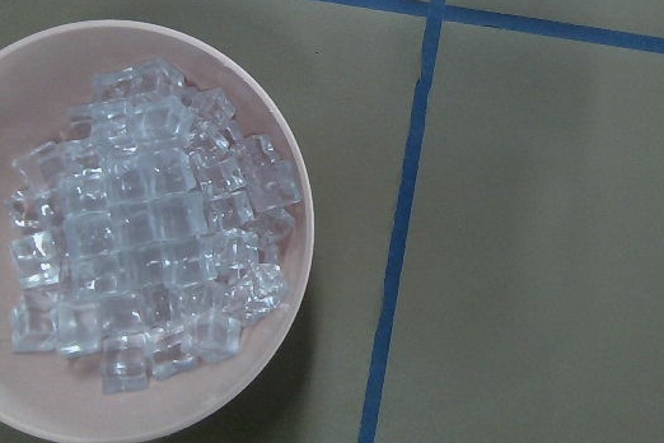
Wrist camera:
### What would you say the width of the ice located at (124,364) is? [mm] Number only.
25

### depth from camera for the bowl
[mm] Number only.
299

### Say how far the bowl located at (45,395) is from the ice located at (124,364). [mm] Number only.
38

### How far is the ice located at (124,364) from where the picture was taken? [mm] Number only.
319

